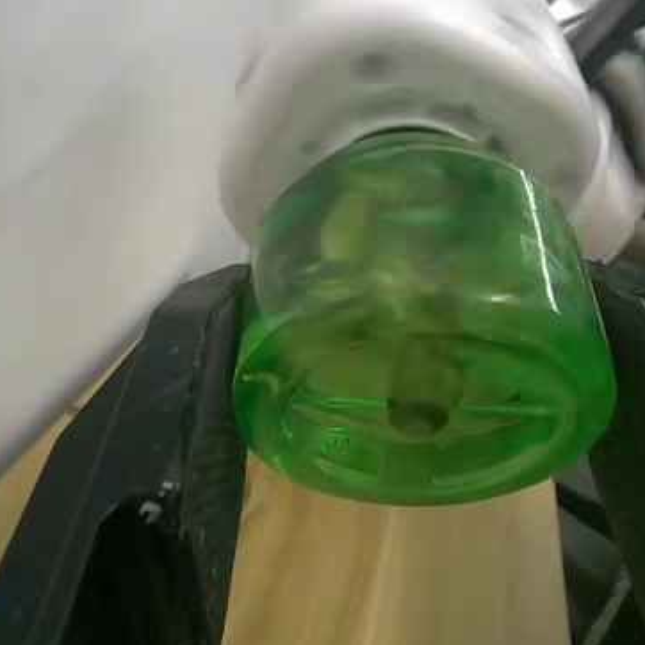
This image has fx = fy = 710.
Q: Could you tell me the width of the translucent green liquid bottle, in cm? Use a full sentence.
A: Width-wise, the translucent green liquid bottle comes in at 3.7 cm.
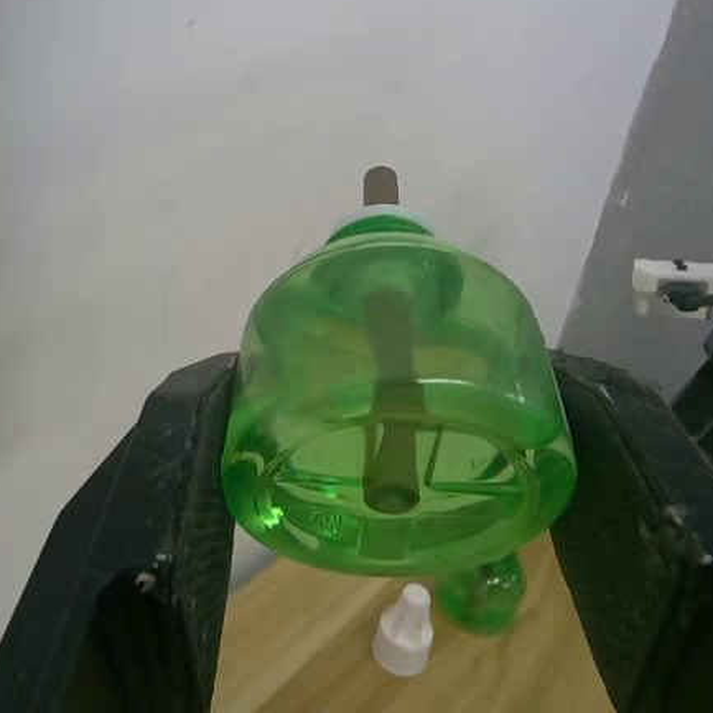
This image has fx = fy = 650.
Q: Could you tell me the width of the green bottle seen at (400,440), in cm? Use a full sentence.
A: Width-wise, the green bottle seen at (400,440) comes in at 4.8 cm.
